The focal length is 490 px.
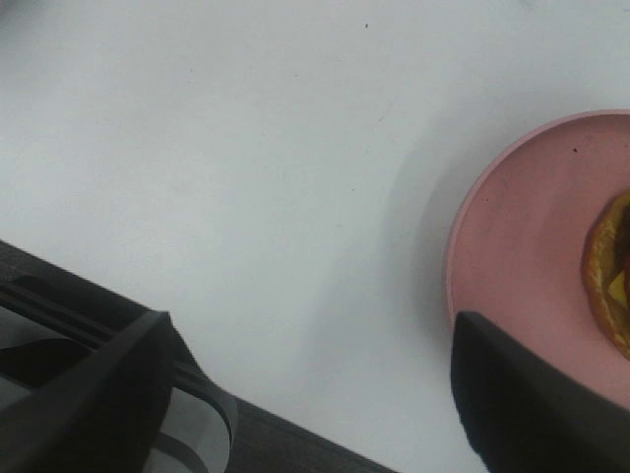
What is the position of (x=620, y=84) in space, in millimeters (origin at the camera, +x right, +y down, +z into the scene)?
(193, -84, 314)

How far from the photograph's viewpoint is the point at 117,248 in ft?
0.951

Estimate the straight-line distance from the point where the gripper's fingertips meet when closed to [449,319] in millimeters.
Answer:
176

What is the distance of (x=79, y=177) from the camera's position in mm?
291

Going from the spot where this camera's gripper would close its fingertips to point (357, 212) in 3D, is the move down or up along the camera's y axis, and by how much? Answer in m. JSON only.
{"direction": "up", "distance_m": 0.035}

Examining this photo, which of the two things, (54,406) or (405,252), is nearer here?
(54,406)

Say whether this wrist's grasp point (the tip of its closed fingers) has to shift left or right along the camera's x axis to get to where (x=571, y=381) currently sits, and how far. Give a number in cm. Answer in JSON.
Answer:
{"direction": "right", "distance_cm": 4.5}

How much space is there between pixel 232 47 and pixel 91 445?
26.5 cm

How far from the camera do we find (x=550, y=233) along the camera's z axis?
299 millimetres

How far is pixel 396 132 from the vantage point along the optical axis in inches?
11.94

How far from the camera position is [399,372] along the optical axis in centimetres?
29.1

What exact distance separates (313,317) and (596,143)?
200 millimetres

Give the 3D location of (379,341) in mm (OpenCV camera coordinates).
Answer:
(38, 73, 292)

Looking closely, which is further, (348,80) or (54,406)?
(348,80)

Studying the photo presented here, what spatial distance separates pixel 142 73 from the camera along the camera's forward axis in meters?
0.298

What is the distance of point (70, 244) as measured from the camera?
28.9 centimetres

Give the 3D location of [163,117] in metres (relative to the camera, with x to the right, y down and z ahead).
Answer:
(-0.091, -0.060, 0.296)

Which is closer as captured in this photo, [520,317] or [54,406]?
[54,406]

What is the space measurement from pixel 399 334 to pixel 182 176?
160mm

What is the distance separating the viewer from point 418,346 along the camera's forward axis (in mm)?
293

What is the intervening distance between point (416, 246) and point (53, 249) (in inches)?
8.42

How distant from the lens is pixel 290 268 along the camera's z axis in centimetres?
29.3

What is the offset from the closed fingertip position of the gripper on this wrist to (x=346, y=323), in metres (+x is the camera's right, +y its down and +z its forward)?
(0.019, 0.032, 0.172)

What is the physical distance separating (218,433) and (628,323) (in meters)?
0.599

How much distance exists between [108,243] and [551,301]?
26.4 cm
